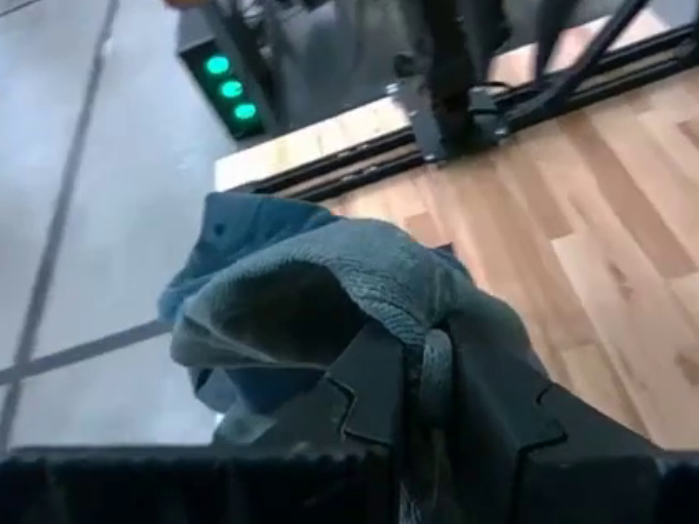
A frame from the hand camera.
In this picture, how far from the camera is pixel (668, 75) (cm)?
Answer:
about 74.8 cm
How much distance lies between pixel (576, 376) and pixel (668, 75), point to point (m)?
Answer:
about 0.486 m
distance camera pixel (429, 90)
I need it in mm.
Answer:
about 714 mm
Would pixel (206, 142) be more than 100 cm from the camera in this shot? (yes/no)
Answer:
yes
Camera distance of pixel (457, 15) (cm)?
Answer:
about 63.2 cm
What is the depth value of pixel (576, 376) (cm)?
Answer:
about 55.6 cm
